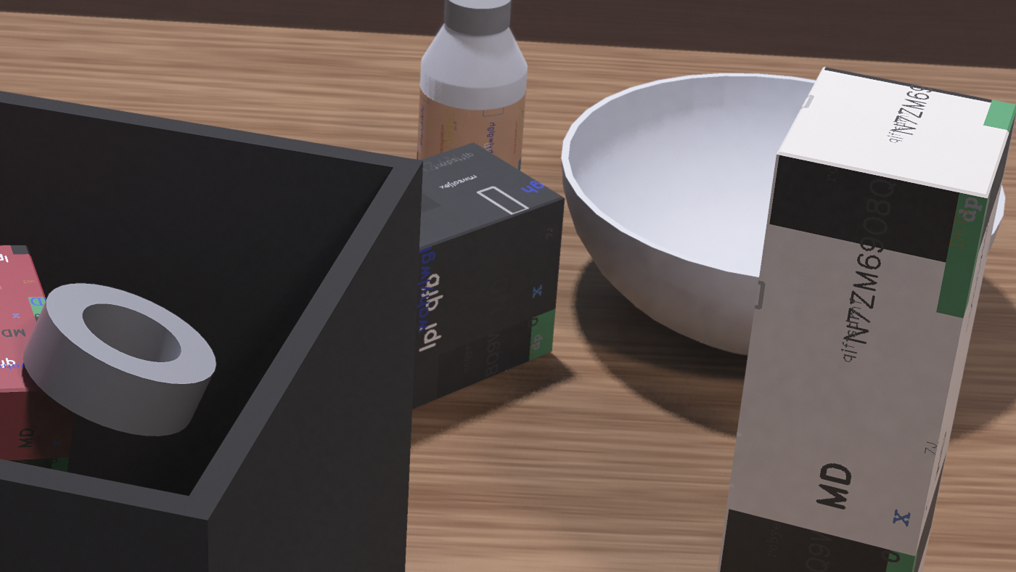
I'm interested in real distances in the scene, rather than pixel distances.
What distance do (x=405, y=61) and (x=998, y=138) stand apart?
21.18 inches

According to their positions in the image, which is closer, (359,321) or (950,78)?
(359,321)

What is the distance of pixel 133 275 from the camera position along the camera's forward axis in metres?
0.72

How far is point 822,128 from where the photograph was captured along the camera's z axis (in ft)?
2.14

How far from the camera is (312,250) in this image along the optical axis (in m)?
0.70

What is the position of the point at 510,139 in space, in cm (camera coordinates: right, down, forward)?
(0.1, -6.7, 96.7)

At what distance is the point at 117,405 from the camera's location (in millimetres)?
619

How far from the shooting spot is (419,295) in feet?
2.73

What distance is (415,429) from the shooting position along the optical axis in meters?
0.85

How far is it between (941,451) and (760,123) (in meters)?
0.32

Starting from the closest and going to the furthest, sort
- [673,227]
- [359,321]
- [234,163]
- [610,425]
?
[359,321] → [234,163] → [610,425] → [673,227]

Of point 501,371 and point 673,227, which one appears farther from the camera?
point 673,227

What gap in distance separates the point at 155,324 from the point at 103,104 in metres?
0.45

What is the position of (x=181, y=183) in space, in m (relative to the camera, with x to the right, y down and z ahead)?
(-0.109, -0.034, 0.700)

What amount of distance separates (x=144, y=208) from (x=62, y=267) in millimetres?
43

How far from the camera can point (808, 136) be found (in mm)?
648

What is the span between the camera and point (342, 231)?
27.35 inches

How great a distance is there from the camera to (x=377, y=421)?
682 mm

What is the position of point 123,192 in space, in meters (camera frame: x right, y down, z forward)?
(-0.129, -0.031, 0.707)

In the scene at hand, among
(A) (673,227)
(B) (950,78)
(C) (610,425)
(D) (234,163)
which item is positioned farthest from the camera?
(B) (950,78)

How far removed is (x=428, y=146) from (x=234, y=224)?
0.28 meters

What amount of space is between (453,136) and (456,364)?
0.14 meters
